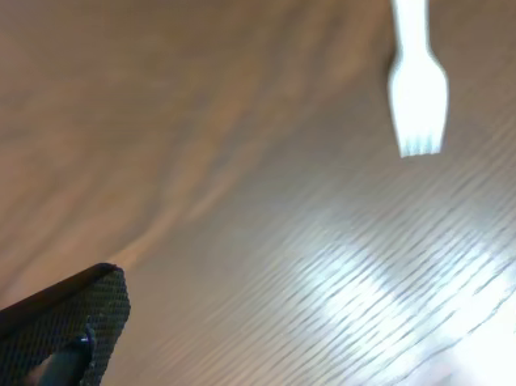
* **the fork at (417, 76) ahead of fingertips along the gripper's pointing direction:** 0.14m
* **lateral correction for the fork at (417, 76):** right
